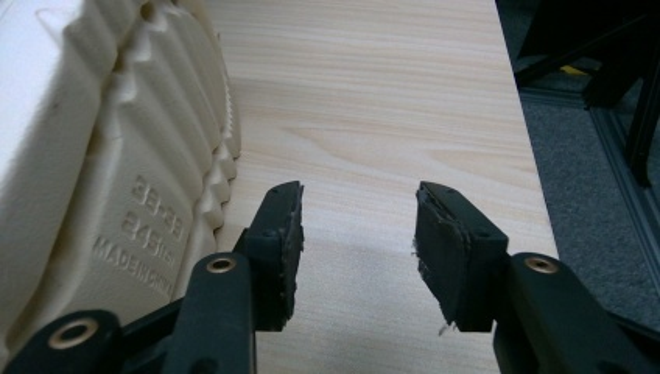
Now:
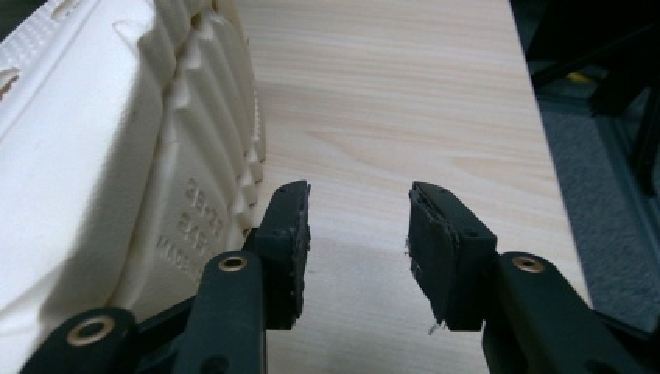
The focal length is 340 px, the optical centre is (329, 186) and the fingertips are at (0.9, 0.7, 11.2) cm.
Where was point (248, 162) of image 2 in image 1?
[218, 160]
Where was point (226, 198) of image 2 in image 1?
[190, 196]
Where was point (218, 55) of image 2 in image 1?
[175, 48]
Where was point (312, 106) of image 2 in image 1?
[288, 102]
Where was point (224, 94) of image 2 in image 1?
[184, 88]
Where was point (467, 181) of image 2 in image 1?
[446, 175]
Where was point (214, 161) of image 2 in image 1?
[170, 158]
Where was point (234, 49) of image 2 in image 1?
[196, 42]
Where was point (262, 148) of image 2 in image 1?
[235, 145]
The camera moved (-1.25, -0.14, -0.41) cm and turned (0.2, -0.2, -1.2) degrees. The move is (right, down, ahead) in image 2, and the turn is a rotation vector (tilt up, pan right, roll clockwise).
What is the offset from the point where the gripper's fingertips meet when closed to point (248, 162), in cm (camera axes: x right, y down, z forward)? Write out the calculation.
In image 1: (218, 160)
Lens distortion: small
With the camera's turn undone = (218, 160) rotated by (-0.2, 0.2, 1.2) degrees = (220, 159)
Disparity in x = 220 - 248 = -28 px
Pixels from centre = 220 - 329 = -109 px
Depth = (focal length * move right - pixels from centre * move ahead) / disparity = (340 * (-1.25) - (-109) * (-0.41)) / (-28) = (-425 - 44.69) / (-28) = -469.69 / (-28) = 16.8 cm
Right of the camera = (x - centre x) * depth / focal length = (248 - 329) * 16.8 / 340 = -4.0 cm
Down from the camera = (y - centre y) * depth / focal length = (162 - 186) * 16.8 / 340 = -1.2 cm
Offset = (right, down, depth) - fingertips = (-4.0, -1.2, 16.8) - (0.9, 0.7, 11.2) = (-4.9, -1.9, 5.6) cm
Between the fingers? no
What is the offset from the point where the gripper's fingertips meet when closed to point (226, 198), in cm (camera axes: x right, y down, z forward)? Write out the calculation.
In image 1: (190, 196)
Lens distortion: small
With the camera's turn undone = (190, 196) rotated by (-0.2, 0.2, 1.2) degrees = (191, 194)
Disparity in x = 191 - 226 = -35 px
Pixels from centre = 191 - 329 = -138 px
Depth = (focal length * move right - pixels from centre * move ahead) / disparity = (340 * (-1.25) - (-138) * (-0.41)) / (-35) = (-425 - 56.58) / (-35) = -481.58 / (-35) = 13.8 cm
Right of the camera = (x - centre x) * depth / focal length = (226 - 329) * 13.8 / 340 = -4.2 cm
Down from the camera = (y - centre y) * depth / focal length = (198 - 186) * 13.8 / 340 = 0.5 cm
Offset = (right, down, depth) - fingertips = (-4.2, 0.5, 13.8) - (0.9, 0.7, 11.2) = (-5.1, -0.2, 2.6) cm
Between the fingers? no
